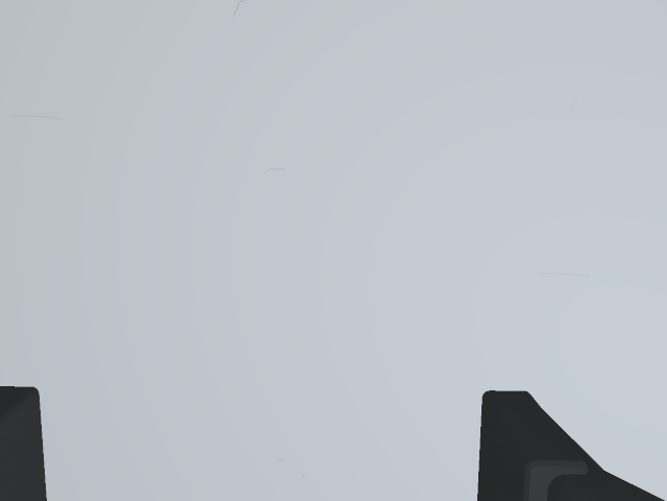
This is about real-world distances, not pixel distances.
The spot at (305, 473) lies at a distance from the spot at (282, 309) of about 51 mm.
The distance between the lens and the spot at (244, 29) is 180 mm.
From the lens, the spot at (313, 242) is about 189 mm away.
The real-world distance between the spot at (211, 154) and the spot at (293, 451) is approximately 91 mm.
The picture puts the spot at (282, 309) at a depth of 192 mm.
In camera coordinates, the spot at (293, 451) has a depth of 198 mm.
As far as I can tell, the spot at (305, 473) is 199 mm from the camera.
